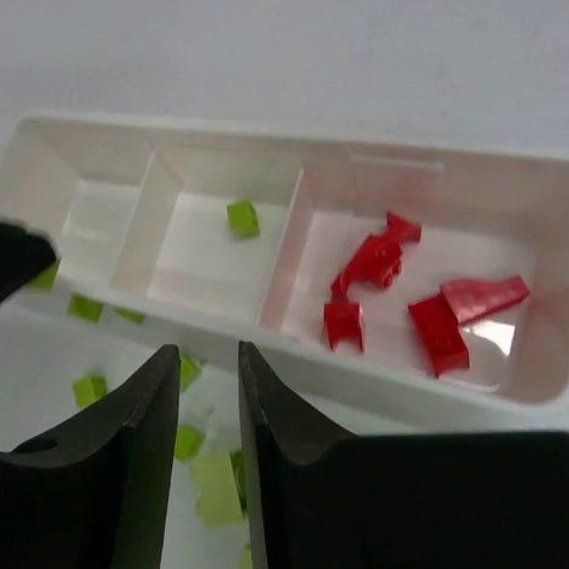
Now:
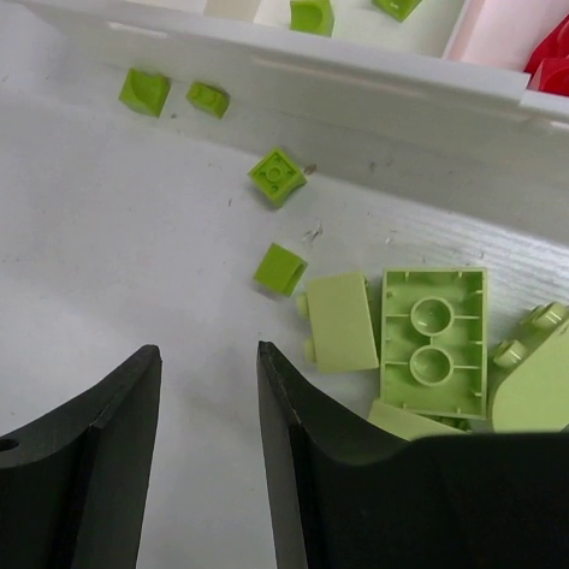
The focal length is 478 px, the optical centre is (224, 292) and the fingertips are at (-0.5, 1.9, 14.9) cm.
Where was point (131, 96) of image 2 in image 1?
[75, 315]
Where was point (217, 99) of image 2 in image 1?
[135, 316]
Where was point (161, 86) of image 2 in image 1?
[97, 307]
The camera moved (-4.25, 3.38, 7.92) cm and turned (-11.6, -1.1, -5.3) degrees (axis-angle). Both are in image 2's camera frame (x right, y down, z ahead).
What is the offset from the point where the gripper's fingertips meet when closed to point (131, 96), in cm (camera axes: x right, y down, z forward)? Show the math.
In image 1: (75, 315)
Lens distortion: small
Without the rotation = (75, 315) rotated by (11.6, 1.1, 5.3) degrees = (86, 204)
Shift in y = 204 - 96 = 108 px
Pixels from centre = 204 - 292 = -88 px
Depth = (focal length × move down - pixels from centre × move ahead) / shift = (478 × 3.38 - (-88) × 7.92) / 108 = (1615.64 - (-696.96)) / 108 = 2312.6 / 108 = 21.4 cm
Right of the camera = (x - centre x) × depth / focal length = (131 - 224) × 21.4 / 478 = -4.2 cm
Down from the camera = (y - centre y) × depth / focal length = (96 - 292) × 21.4 / 478 = -8.8 cm
Offset = (right, down, depth) - fingertips = (-4.2, -8.8, 21.4) - (-0.5, 1.9, 14.9) = (-3.7, -10.7, 6.5) cm
Would closing now pinch that exact spot? no
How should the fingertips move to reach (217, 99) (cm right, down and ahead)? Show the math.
In image 1: (135, 316)
Lens distortion: small
Without the rotation = (135, 316) rotated by (11.6, 1.1, 5.3) degrees = (146, 211)
Shift in y = 211 - 99 = 112 px
Pixels from centre = 211 - 292 = -81 px
Depth = (focal length × move down - pixels from centre × move ahead) / shift = (478 × 3.38 - (-81) × 7.92) / 112 = (1615.64 - (-641.52)) / 112 = 2257.16 / 112 = 20.2 cm
Right of the camera = (x - centre x) × depth / focal length = (217 - 224) × 20.2 / 478 = -0.3 cm
Down from the camera = (y - centre y) × depth / focal length = (99 - 292) × 20.2 / 478 = -8.2 cm
Offset = (right, down, depth) - fingertips = (-0.3, -8.2, 20.2) - (-0.5, 1.9, 14.9) = (0.2, -10.1, 5.3) cm
Would closing now pinch that exact spot? no
